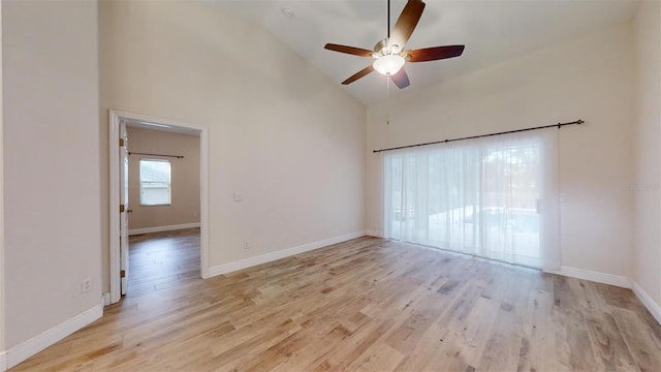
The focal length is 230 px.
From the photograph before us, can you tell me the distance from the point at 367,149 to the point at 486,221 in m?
2.94

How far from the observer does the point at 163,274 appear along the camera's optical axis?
3.28 m

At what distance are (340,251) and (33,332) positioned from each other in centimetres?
356

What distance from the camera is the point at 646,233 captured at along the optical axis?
8.11ft

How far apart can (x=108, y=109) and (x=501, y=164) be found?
5.27 m

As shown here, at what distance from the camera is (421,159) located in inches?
184

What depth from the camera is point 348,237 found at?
17.2 ft

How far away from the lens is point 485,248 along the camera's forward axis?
152 inches

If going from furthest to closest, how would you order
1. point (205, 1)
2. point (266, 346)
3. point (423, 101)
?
point (423, 101) → point (205, 1) → point (266, 346)

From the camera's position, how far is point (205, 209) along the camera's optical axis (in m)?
3.17

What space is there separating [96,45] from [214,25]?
4.94 ft

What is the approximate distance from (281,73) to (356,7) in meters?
1.59

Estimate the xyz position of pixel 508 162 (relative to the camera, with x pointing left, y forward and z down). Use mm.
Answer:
(-2786, 3609, -363)

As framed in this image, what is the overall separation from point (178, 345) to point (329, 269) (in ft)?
6.65

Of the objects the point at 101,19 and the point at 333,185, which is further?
the point at 333,185

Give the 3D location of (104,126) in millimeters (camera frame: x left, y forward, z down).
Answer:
(2399, 2453, -631)

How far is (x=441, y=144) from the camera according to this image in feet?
14.3

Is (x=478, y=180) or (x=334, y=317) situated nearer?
(x=334, y=317)

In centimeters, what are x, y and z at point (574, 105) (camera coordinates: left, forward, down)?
(-331, 313, -109)

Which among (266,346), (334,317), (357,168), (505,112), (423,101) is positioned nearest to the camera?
(266,346)

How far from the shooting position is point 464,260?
12.4ft

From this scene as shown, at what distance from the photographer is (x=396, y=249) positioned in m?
4.45
